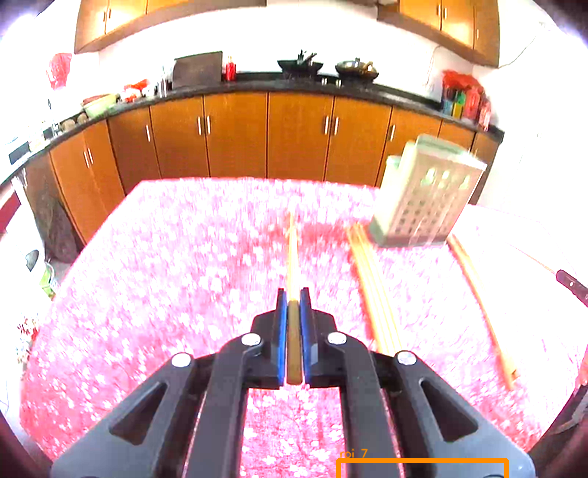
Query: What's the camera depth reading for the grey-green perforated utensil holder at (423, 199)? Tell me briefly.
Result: Somewhere near 237 millimetres.
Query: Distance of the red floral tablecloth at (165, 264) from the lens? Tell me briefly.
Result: Around 239 millimetres.
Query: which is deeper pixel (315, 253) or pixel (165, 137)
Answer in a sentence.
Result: Pixel (165, 137) lies farther out.
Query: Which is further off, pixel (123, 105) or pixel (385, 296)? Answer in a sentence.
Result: It would be pixel (123, 105).
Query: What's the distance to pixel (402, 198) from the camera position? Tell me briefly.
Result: 235 millimetres.
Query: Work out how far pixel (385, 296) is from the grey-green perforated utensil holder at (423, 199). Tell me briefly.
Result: About 125 millimetres apart.
